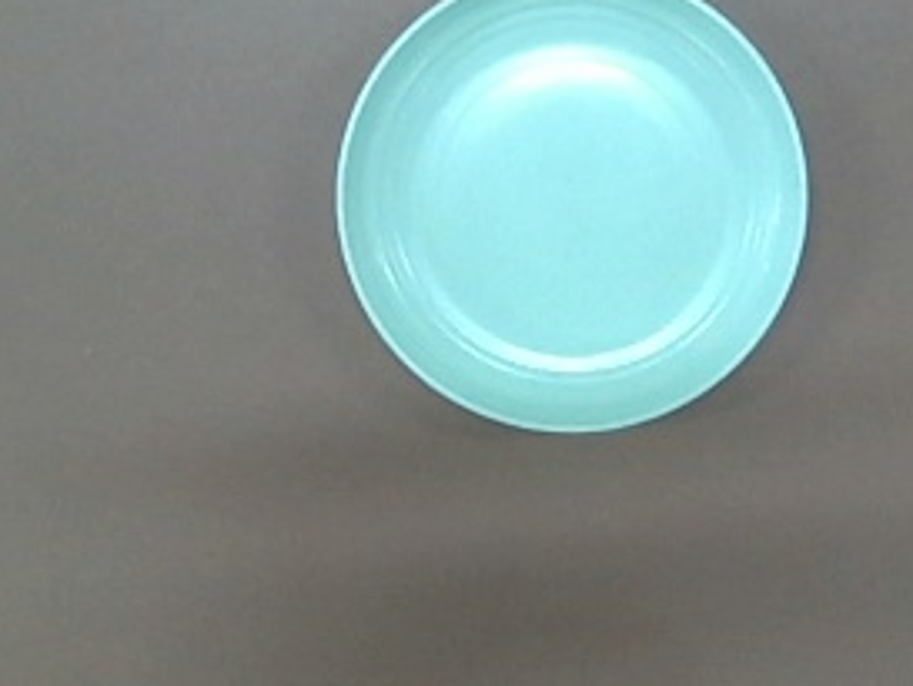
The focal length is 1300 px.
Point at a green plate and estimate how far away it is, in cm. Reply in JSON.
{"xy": [576, 199], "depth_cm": 56.3}
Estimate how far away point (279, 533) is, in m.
0.593
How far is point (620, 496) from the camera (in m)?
0.591
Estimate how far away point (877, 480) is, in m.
0.591
